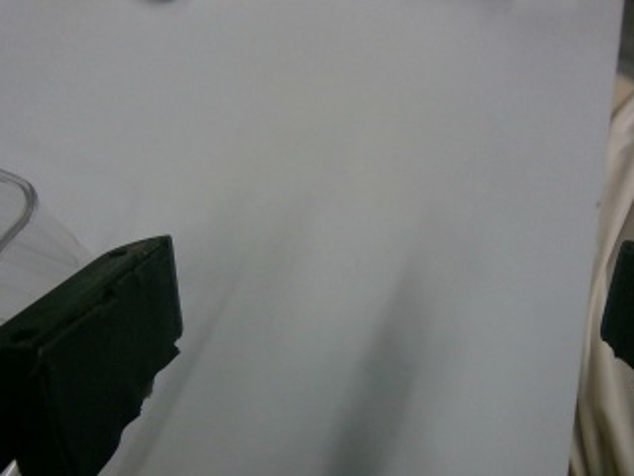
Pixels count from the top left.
Prompt: Please estimate how far point (147, 193) lies from point (290, 123). (Unit: meters) Tell me briefly.
Response: 0.084 m

Prompt: Please estimate how far point (179, 217) lies from point (82, 389). (Unit: meters) Tell me briefly.
Response: 0.157 m

Prompt: Please estimate how far point (454, 314) lies from point (82, 20). (Unit: meters) Tell me briefly.
Response: 0.282 m

Prompt: From this vantage point, how far off is point (363, 50)? (Unit: meters) Answer in a sentence.
Response: The camera is 0.275 m from point (363, 50).

Prompt: What is the distance between the camera and point (454, 314)? (Unit: meters) Answer in a sentence.
Response: It's about 0.194 m away.

